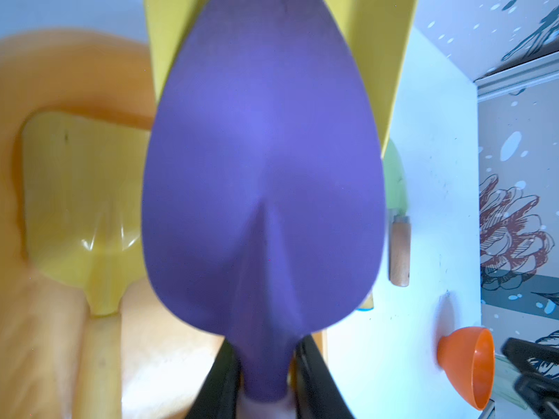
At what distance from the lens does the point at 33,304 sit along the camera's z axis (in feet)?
0.368

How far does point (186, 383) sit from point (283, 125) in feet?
0.596

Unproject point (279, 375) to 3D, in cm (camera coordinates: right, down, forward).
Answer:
(0.0, 4.5, 6.9)

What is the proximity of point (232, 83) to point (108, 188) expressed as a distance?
0.110 metres

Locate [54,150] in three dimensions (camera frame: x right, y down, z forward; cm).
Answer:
(-10.9, -2.7, 10.9)

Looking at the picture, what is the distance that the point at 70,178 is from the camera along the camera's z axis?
0.116 meters

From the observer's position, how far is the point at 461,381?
0.372m

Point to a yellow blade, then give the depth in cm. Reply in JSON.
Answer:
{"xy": [170, 44], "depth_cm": 6.3}

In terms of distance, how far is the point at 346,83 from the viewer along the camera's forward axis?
7.0 centimetres

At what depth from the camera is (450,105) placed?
482 millimetres

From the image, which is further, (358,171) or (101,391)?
(101,391)

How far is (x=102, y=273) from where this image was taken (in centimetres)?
13.5

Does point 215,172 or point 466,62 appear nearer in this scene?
point 215,172

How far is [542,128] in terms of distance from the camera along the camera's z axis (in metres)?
0.547

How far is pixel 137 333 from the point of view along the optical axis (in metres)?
0.147

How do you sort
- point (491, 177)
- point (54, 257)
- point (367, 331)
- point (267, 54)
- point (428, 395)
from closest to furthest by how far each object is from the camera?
point (267, 54)
point (54, 257)
point (367, 331)
point (428, 395)
point (491, 177)

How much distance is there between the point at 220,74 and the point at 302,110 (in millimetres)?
25

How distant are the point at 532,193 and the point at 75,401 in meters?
0.822
